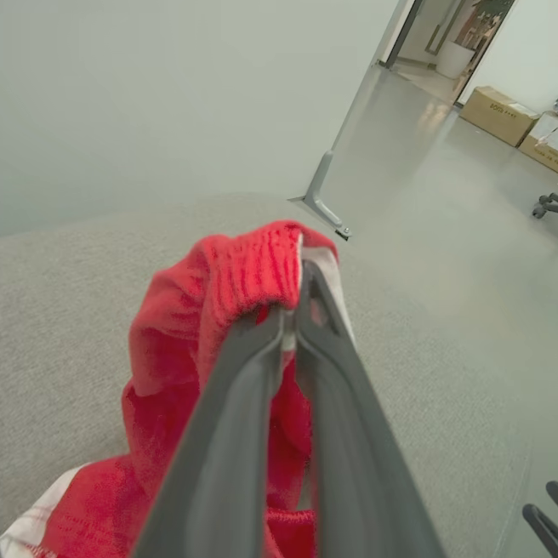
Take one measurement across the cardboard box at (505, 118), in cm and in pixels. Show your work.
True size ≈ 52.8 cm
Endpoints: (470, 98), (528, 132)
Size in pixels = sqrt((528 - 470)^2 + (132 - 98)^2) = 67 px
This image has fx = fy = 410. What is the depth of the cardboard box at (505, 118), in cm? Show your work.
Distance from the camera = focal length * true size / size in pixels = 410 * 52.8 / 67 = 323.1 cm
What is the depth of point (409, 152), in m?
2.346
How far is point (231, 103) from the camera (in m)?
0.890
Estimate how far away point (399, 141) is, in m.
2.441
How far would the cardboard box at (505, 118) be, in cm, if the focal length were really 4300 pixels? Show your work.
Distance from the camera = focal length * true size / size in pixels = 4300 * 52.8 / 67 = 3388.7 cm
